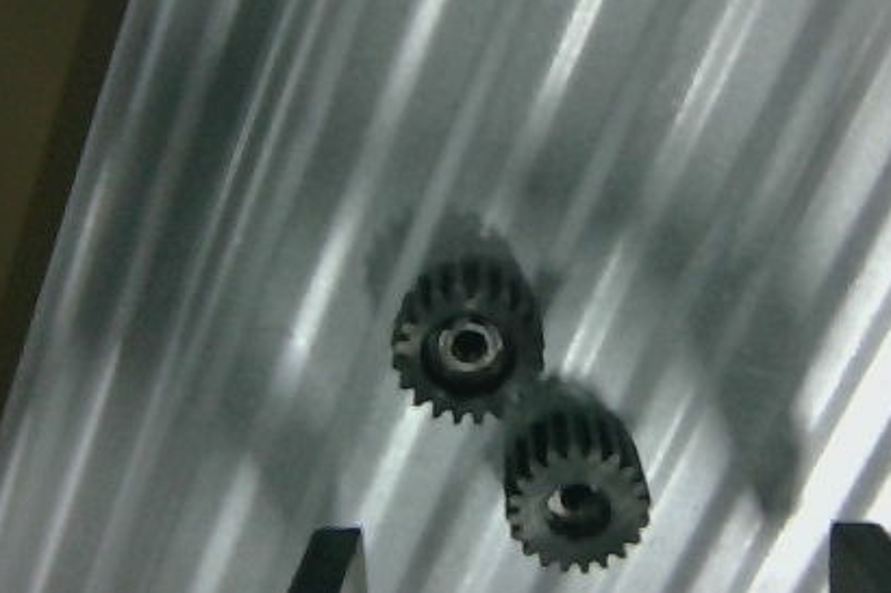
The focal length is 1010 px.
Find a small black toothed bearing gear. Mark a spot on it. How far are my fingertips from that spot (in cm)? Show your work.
Where the fingertips would meet: pixel (593, 570), depth ≈ 16.0 cm
Small black toothed bearing gear: pixel (468, 326), depth ≈ 14.2 cm
Forward = object depth − fingertip depth = 14.2 − 16.0 = -1.8 cm
Right of the fingertips ≈ -1.9 cm
Down from the fingertips ≈ -4.1 cm
Total distance = √(forward² + right² + down²) = √((-1.8)² + (-1.9)² + (-4.1)²) = 4.9 cm
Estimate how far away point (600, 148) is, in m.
0.145
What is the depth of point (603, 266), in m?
0.149
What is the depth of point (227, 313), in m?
0.150
